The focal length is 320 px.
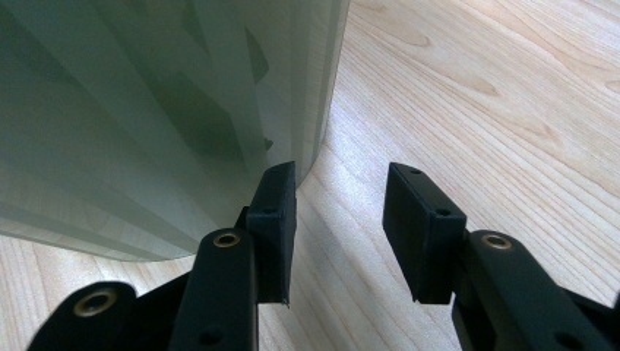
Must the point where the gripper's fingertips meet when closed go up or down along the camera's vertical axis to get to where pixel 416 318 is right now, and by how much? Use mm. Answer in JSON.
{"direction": "down", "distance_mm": 49}

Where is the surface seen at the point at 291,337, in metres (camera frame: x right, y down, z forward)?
(-0.007, 0.061, 0.120)

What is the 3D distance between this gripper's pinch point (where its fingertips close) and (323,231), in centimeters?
3.3

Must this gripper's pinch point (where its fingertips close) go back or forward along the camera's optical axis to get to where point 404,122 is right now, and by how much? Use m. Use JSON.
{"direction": "forward", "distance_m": 0.054}

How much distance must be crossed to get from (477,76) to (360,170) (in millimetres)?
93

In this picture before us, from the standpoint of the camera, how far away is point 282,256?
0.242ft

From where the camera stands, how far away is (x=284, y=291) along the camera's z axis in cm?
7.6

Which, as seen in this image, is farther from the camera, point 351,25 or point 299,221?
point 351,25

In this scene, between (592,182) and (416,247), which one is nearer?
(416,247)

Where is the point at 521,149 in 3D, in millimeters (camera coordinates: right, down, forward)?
(105, -13, 157)

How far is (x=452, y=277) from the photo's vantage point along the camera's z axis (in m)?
0.076

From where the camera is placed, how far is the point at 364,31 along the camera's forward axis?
0.201 m

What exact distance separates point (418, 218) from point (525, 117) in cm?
13.1

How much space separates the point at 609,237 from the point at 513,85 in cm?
8.9

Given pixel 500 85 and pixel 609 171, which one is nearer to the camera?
pixel 609 171

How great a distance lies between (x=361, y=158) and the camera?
0.157m

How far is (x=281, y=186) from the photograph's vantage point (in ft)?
0.279

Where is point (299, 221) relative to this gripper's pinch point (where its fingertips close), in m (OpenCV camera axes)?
(-0.013, 0.014, 0.030)

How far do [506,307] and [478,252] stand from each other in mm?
15

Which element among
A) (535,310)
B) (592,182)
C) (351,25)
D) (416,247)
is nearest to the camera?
(535,310)

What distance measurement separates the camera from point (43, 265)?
13.5cm

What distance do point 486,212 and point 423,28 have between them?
125mm

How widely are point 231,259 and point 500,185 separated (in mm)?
136

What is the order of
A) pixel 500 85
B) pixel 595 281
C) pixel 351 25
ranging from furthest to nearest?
pixel 351 25
pixel 500 85
pixel 595 281

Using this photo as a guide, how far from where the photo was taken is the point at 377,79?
18.1 cm

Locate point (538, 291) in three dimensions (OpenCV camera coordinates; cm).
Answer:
(3.9, 2.0, 5.3)

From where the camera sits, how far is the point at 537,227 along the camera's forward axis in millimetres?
138
